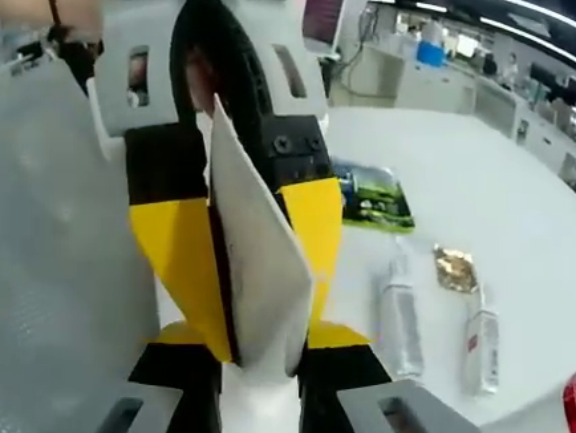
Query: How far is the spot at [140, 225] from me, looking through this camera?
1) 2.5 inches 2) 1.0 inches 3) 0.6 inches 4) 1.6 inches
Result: 1) 2.5 inches
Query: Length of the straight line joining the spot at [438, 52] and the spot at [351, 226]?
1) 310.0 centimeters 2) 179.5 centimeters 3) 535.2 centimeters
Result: 1) 310.0 centimeters
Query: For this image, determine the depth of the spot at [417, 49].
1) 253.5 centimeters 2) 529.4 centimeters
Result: 1) 253.5 centimeters
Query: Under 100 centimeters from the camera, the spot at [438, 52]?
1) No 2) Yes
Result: 1) No
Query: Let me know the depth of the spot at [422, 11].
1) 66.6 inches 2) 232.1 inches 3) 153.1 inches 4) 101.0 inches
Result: 3) 153.1 inches
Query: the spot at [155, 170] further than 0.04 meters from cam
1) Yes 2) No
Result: 1) Yes
